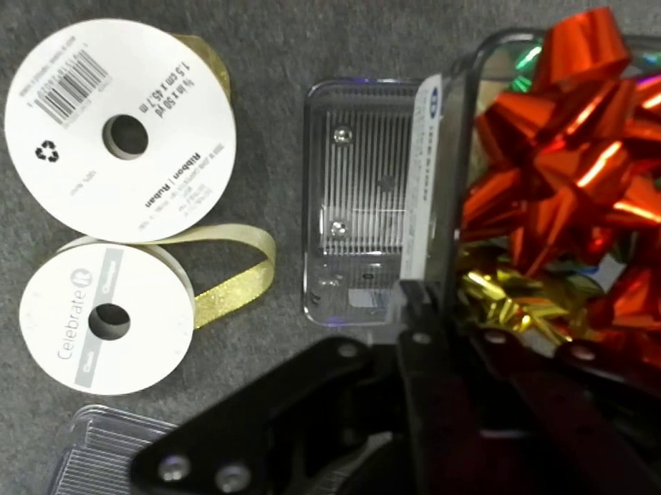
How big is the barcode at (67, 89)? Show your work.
True span: about 3.2 cm
Edge pixels: (45, 112), (96, 61)
Span in the image = sqrt((96 - 45)^2 + (112 - 61)^2) = 72 px
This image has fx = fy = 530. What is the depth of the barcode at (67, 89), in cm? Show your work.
Distance = focal length * true span / span in the image = 530 * 3.2 / 72 = 23.6 cm
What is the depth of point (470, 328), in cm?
13.6
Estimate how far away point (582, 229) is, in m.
0.143
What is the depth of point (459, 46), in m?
0.274
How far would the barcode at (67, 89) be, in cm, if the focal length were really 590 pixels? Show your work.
Distance = focal length * true span / span in the image = 590 * 3.2 / 72 = 26.2 cm
